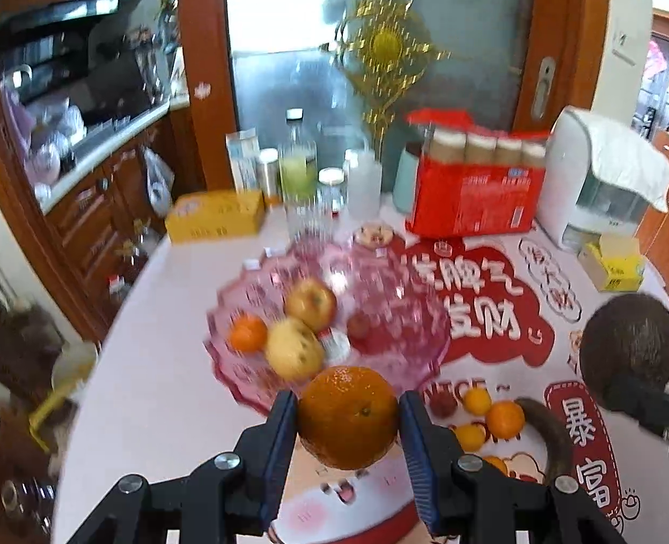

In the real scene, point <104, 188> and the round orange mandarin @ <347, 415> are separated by 162 centimetres, point to point.
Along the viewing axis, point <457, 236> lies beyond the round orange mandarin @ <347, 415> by 48 centimetres.
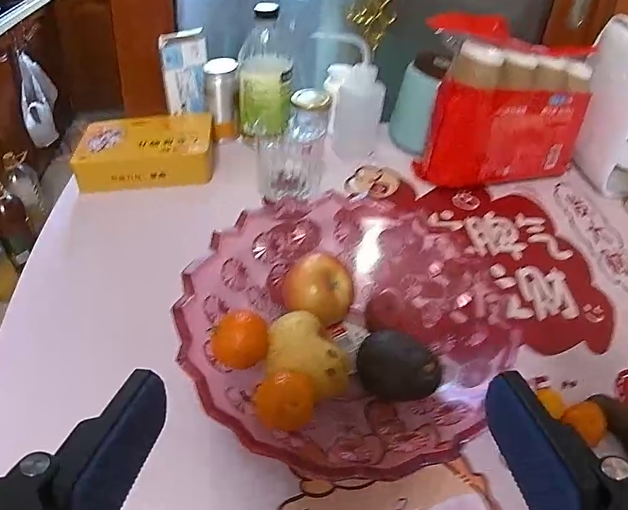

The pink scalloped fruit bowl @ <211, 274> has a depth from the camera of 36 centimetres.
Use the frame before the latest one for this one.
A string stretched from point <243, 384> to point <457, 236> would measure 45 centimetres.
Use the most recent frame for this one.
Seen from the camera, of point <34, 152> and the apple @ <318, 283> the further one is point <34, 152>.
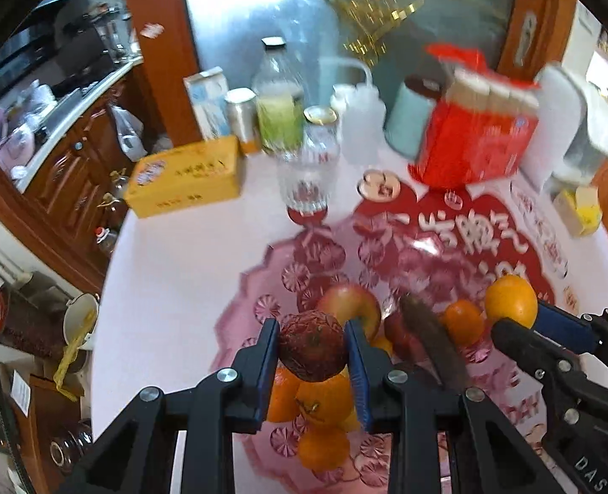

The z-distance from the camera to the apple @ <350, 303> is 21 centimetres.
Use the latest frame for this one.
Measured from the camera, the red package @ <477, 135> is 29 centimetres away.
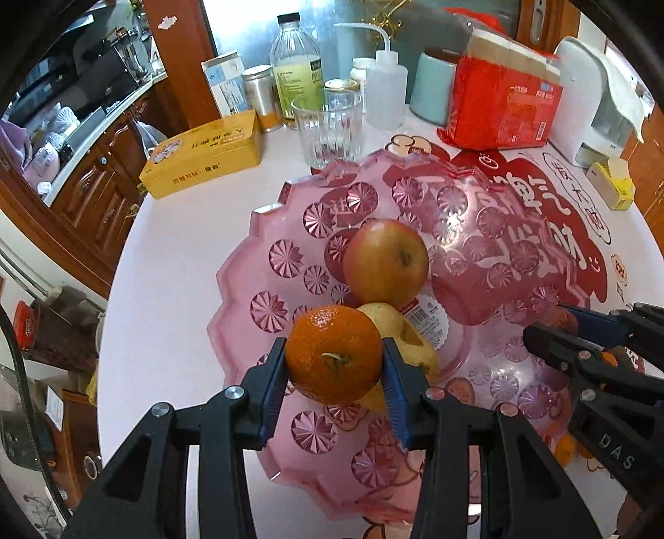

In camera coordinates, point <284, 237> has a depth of 19 centimetres.
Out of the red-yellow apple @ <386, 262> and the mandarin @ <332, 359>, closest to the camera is the mandarin.
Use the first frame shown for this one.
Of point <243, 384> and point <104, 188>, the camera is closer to point <243, 384>.
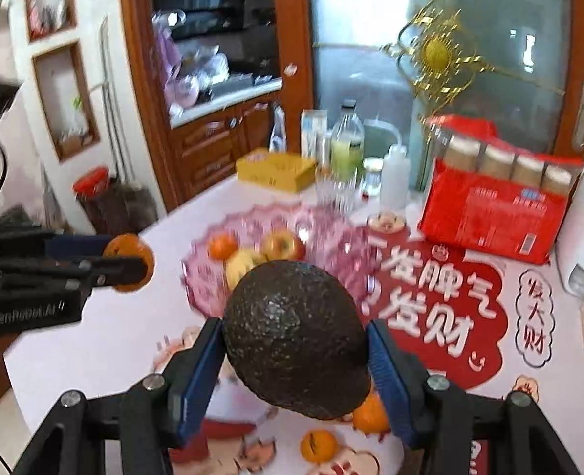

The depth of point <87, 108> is 123 centimetres.
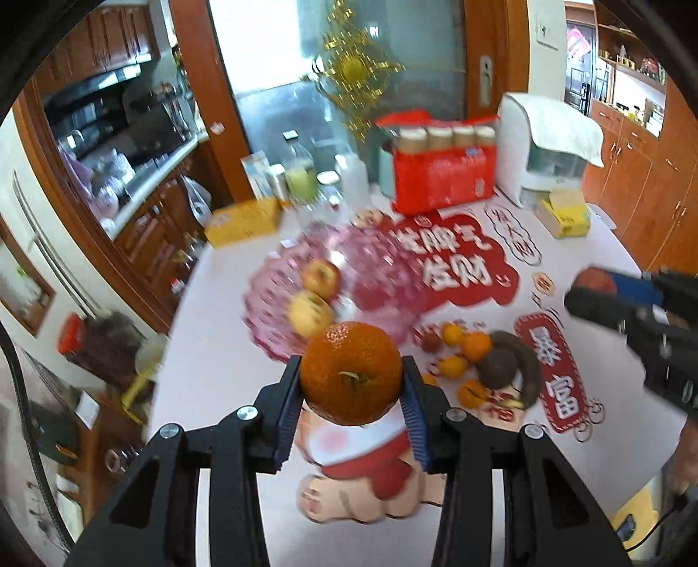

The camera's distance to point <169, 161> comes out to 136 centimetres.
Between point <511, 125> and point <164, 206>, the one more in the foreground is point <511, 125>.
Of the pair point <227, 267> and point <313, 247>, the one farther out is point <227, 267>.
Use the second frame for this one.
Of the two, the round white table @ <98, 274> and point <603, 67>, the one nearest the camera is the round white table @ <98, 274>.
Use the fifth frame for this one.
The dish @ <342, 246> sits 46 centimetres from the camera.
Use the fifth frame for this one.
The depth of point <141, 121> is 116 centimetres.
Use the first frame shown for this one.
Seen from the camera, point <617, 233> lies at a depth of 49 centimetres.
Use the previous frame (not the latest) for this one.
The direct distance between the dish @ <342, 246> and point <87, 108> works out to 159 centimetres.
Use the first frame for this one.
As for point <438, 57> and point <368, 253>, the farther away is point <438, 57>.
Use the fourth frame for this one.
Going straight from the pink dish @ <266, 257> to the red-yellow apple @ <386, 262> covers 8 centimetres.
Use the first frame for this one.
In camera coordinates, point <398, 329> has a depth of 40 centimetres.
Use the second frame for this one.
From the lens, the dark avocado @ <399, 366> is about 30 centimetres away.
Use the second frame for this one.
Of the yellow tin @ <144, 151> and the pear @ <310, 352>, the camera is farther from the yellow tin.
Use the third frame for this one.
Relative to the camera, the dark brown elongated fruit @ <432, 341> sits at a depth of 21 centimetres.
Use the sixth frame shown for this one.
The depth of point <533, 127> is 37 centimetres.
